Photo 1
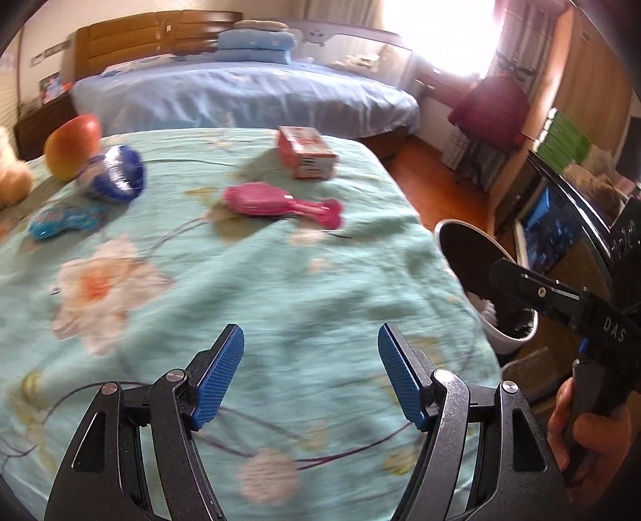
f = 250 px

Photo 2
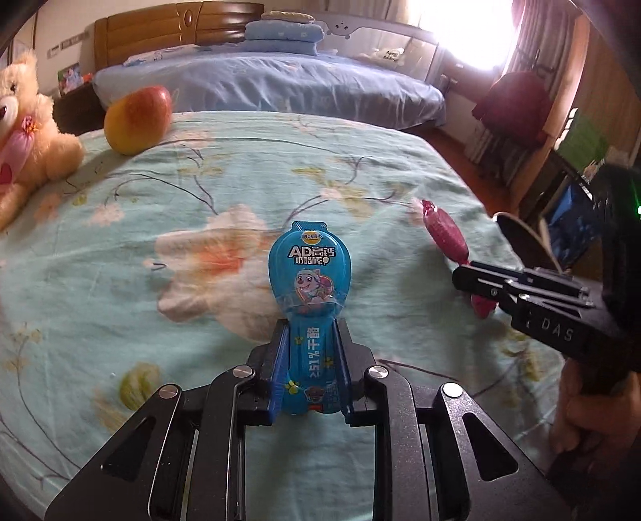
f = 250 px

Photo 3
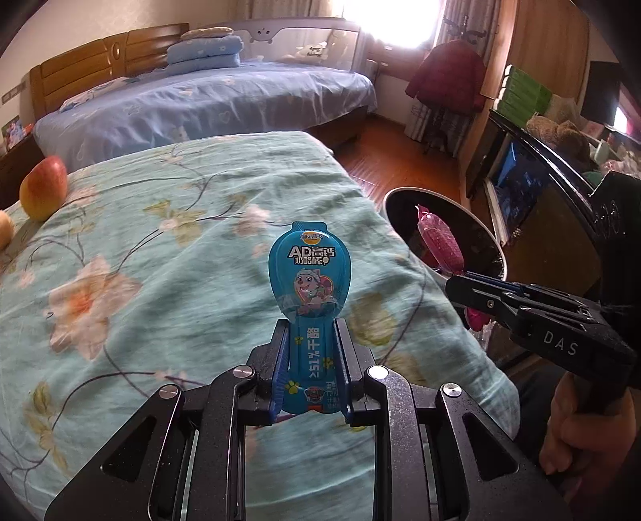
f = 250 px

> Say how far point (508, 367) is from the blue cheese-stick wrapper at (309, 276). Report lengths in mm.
509
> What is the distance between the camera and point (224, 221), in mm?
216
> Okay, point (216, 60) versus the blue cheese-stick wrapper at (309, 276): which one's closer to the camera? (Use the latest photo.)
blue cheese-stick wrapper at (309, 276)
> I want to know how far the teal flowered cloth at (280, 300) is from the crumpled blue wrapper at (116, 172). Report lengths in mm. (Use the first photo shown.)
183
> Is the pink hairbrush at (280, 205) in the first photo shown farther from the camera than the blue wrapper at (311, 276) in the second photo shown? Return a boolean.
True
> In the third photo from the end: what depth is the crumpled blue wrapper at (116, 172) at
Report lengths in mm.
159
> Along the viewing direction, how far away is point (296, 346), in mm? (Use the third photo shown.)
105
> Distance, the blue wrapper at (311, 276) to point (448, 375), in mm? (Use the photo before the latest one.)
104
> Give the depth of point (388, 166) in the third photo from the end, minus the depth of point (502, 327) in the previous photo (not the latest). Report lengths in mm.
1383
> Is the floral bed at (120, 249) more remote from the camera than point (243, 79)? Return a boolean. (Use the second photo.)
False
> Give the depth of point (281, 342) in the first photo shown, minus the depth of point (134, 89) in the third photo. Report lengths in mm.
-664
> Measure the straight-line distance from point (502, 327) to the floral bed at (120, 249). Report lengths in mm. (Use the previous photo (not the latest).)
300
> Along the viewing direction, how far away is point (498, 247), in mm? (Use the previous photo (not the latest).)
211
